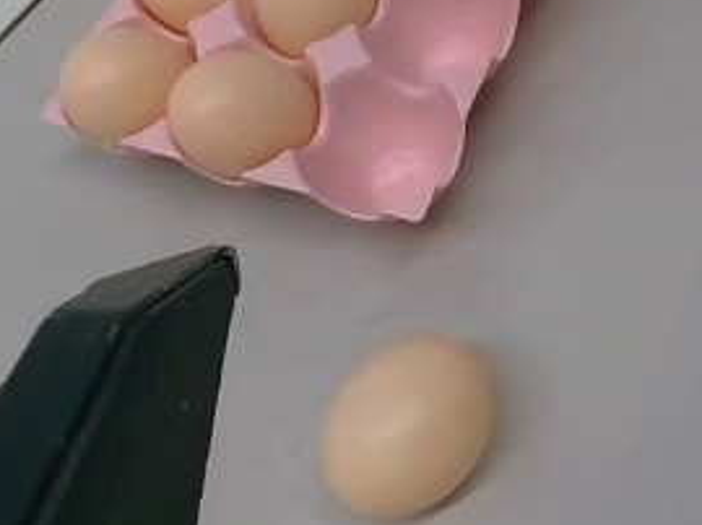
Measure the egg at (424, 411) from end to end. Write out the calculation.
Real size ≈ 4.9 cm
Endpoints: (339, 497), (480, 356)
Size in pixels = sqrt((480 - 339)^2 + (497 - 356)^2) = 199 px
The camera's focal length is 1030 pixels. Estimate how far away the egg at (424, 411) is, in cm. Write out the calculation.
Depth = focal length * real size / size in pixels = 1030 * 4.9 / 199 = 25.4 cm
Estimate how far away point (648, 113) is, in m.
0.311
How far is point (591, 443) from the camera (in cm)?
25.9
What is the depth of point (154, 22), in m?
0.338
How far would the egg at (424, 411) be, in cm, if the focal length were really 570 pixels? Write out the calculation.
Depth = focal length * real size / size in pixels = 570 * 4.9 / 199 = 14.0 cm
